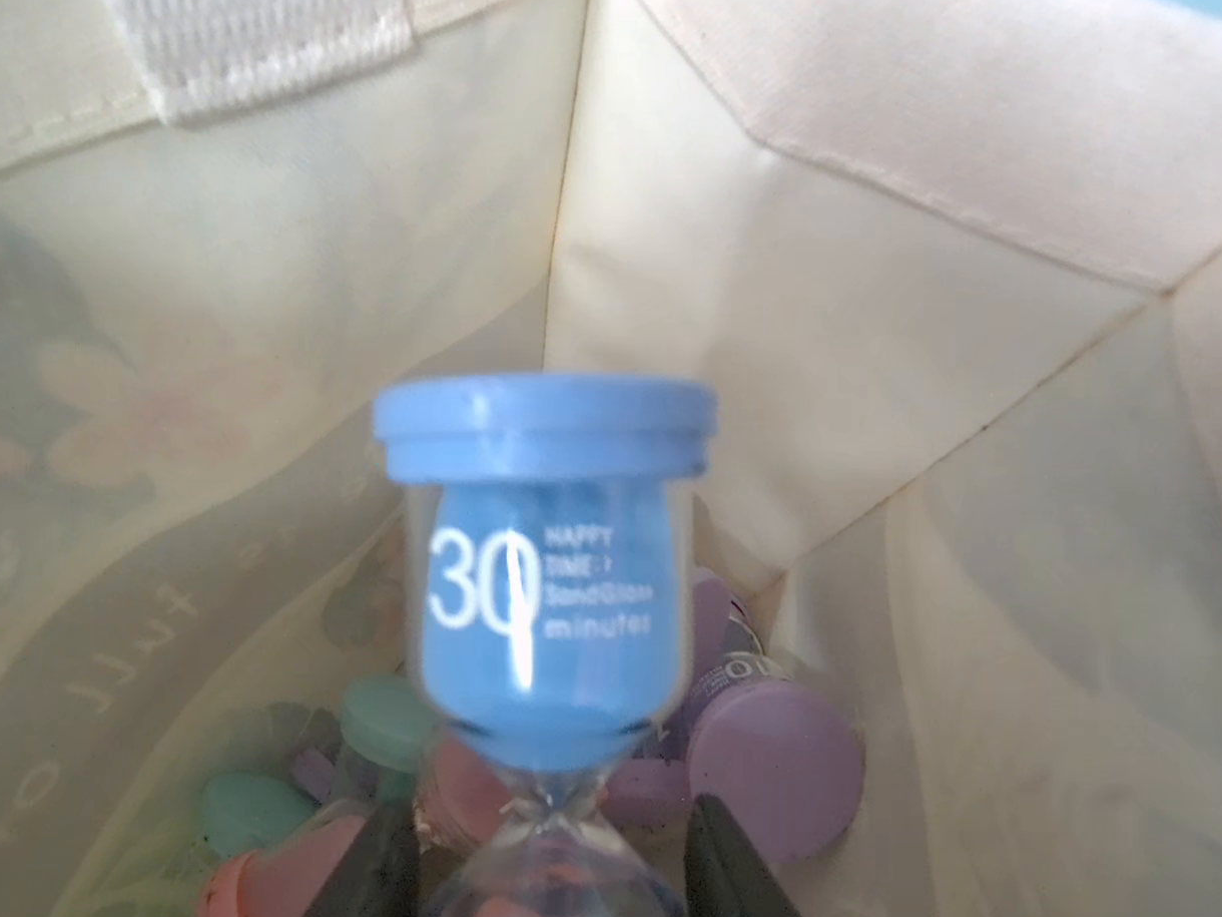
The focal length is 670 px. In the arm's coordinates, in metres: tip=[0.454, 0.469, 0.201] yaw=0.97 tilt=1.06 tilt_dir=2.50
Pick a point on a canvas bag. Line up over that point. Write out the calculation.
Canvas bag: at (106, 171)
Going straight down, the gripper lands at: (559, 852)
Offset right in the picture ≈ -0.068 m
Offset up in the picture ≈ 0.072 m
Picture right, in the arm's axes = (cos(yaw), sin(yaw)) = (cos(0.97), sin(0.97)) = (0.565, 0.825)
Picture up, in the arm's axes = (-sin(yaw), cos(yaw)) = (-0.825, 0.565)
Move = offset right * picture right + offset up * picture up = -0.068 * (0.565, 0.825) + 0.072 * (-0.825, 0.565) = (-0.098, -0.015) m
Target = tip + move = (0.454, 0.469) + (-0.098, -0.015) = (0.356, 0.454) m
Distance to move = sqrt((-0.098)^2 + (-0.015)^2) = 0.099 m
Lined up before the move (within 0.02 m)? 0.099 >= 0.02, so no
